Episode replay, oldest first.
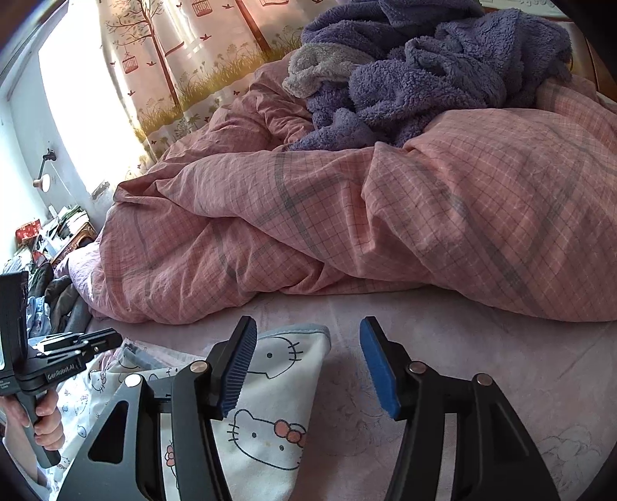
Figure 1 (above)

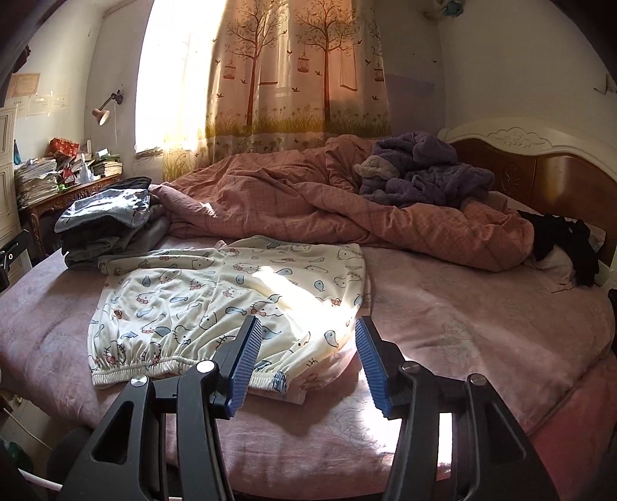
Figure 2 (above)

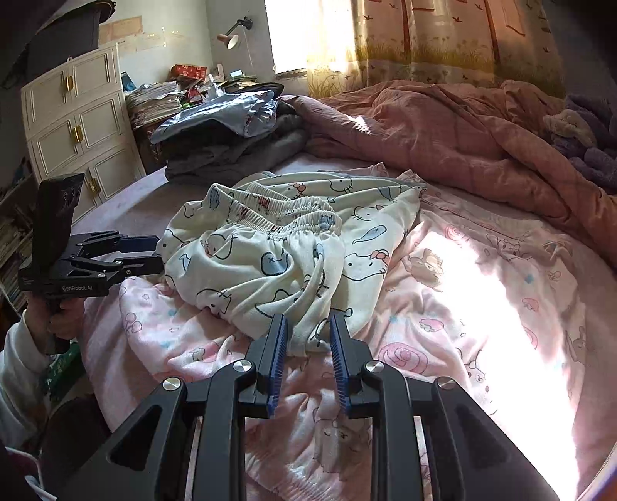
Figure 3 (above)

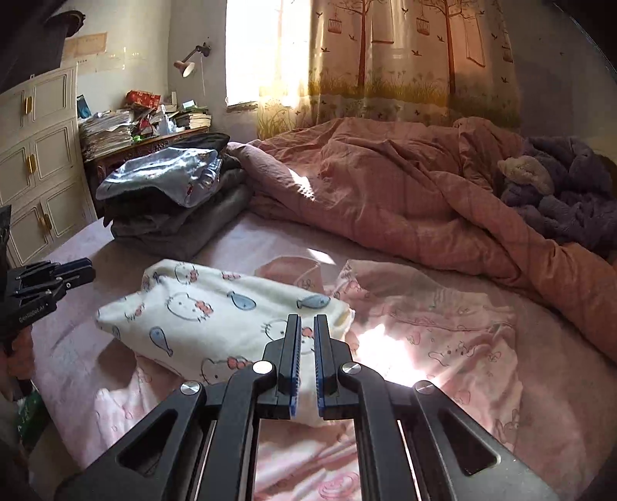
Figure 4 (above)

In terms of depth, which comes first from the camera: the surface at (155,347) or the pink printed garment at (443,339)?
the surface at (155,347)
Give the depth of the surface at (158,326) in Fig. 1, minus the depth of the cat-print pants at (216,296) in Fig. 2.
-10.0cm
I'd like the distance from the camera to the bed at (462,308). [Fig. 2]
32.3cm
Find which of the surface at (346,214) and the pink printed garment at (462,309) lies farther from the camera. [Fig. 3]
the surface at (346,214)
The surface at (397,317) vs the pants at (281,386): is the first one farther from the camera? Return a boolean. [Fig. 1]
true
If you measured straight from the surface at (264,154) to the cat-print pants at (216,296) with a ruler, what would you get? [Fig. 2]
104.9cm
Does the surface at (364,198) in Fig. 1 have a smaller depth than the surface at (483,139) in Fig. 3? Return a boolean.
true
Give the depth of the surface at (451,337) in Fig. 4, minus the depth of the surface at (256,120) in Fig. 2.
-102.6cm
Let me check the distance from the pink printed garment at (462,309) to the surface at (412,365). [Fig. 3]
6.7cm
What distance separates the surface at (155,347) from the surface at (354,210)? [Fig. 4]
34.8cm
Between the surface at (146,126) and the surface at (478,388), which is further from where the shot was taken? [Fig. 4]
the surface at (146,126)
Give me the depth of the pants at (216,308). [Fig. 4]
20.9cm
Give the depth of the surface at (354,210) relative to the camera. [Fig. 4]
39.0cm
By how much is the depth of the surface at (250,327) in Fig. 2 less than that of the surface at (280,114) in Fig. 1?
32.9cm
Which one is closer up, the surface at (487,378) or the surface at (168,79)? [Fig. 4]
the surface at (487,378)
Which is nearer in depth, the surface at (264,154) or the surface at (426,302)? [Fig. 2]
the surface at (426,302)
